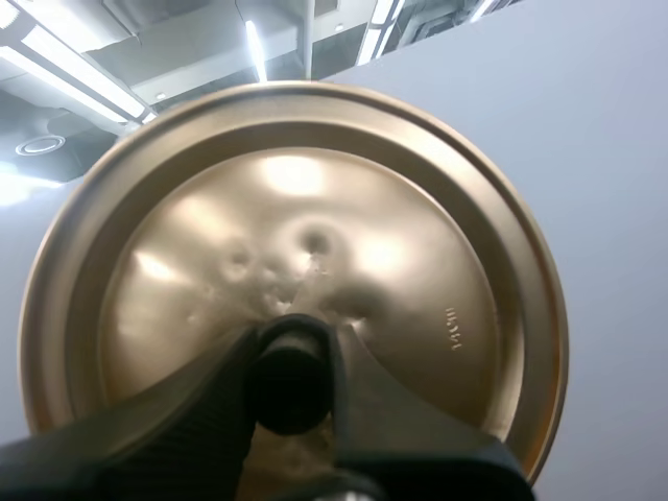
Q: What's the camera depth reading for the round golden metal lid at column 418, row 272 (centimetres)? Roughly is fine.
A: 15 centimetres
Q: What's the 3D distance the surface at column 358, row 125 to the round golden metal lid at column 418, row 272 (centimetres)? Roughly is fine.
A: 6 centimetres
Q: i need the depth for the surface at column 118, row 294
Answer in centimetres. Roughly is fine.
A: 15 centimetres
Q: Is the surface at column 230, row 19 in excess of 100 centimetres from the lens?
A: yes
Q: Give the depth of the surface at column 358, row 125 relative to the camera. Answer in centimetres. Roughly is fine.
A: 15 centimetres
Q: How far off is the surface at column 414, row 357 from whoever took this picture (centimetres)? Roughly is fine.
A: 15 centimetres
